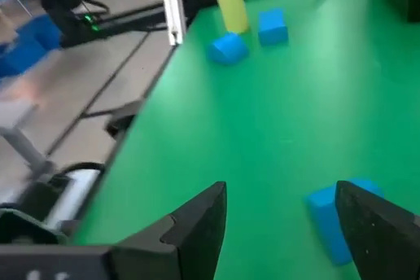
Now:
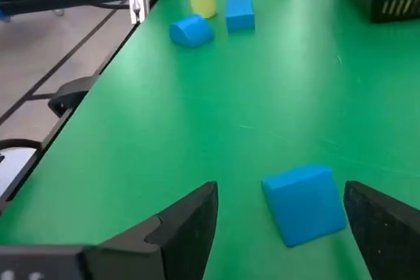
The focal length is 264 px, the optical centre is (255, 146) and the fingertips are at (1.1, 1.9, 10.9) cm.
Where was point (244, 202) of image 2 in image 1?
[291, 219]
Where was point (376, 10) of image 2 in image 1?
[414, 9]
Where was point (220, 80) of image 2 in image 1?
[257, 95]
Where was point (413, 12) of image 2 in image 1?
out of view
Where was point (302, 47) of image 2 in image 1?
[337, 54]
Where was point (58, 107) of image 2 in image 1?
[110, 128]
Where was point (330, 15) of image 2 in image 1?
[365, 18]
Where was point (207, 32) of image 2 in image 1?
[242, 49]
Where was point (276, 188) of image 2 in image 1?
[321, 204]
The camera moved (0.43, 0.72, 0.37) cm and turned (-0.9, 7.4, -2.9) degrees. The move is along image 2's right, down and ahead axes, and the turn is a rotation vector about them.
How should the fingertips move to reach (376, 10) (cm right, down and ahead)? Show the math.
In image 1: (414, 9)
Lens distortion: small
Corrected for the turn = (414, 9) rotated by (0.9, -7.4, 2.9) degrees = (378, 20)
Shift in y = 20 - 10 = 10 px
Pixels from centre = 20 - 146 = -126 px
Depth = (focal length * move down - pixels from centre * move ahead) / shift = (264 * 0.72 - (-126) * 0.37) / 10 = (190.08 - (-46.62)) / 10 = 236.7 / 10 = 23.7 cm
Right of the camera: about 11.0 cm
Down from the camera: about -12.4 cm
From the fingertips = (right, down, depth) - fingertips = (11.0, -12.4, 23.7) - (1.1, 1.9, 10.9) = (9.9, -14.3, 12.8) cm
Between the fingers? no
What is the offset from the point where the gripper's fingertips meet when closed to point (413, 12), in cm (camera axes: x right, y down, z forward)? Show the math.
In image 1: out of view, so can't triangulate
Estimated depth: about 24.5 cm
Right of the camera: about 14.8 cm
Down from the camera: about -12.6 cm
From the fingertips = (right, down, depth) - fingertips = (14.8, -12.6, 24.5) - (1.1, 1.9, 10.9) = (13.7, -14.5, 13.6) cm
Between the fingers? no
